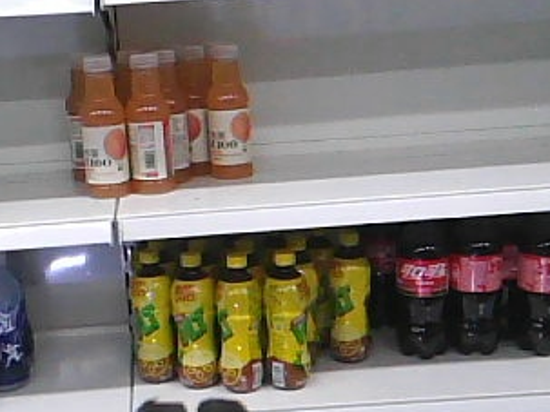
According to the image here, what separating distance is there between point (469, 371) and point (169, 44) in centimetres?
69.3

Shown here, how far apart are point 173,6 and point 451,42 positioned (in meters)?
0.454

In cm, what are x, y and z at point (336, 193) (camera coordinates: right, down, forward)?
(7.1, -1.5, 107.4)

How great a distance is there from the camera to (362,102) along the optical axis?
1516 millimetres

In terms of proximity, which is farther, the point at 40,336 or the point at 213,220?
the point at 40,336

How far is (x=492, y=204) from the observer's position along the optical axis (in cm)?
104.4

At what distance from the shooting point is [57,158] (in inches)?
57.73

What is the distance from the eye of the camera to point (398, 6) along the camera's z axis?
1.488 m

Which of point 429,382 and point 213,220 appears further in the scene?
point 429,382

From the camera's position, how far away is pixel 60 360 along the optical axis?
1.249 meters

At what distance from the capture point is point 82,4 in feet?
3.526

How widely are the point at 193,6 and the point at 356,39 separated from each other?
0.270 meters

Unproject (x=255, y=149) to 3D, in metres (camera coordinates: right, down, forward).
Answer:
(-0.035, -0.094, 1.515)

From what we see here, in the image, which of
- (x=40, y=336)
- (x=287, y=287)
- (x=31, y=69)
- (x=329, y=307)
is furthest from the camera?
(x=31, y=69)

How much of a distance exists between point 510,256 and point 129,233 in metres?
0.498

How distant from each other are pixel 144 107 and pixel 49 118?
0.908 feet

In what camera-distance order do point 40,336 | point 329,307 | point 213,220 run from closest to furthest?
point 213,220, point 329,307, point 40,336

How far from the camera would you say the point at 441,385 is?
1149mm

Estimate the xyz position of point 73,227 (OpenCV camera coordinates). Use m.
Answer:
(-0.228, 0.025, 1.000)

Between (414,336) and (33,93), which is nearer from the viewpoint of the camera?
(414,336)

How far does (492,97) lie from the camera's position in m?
1.539

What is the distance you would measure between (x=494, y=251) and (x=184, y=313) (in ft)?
1.319

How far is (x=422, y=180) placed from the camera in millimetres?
1115
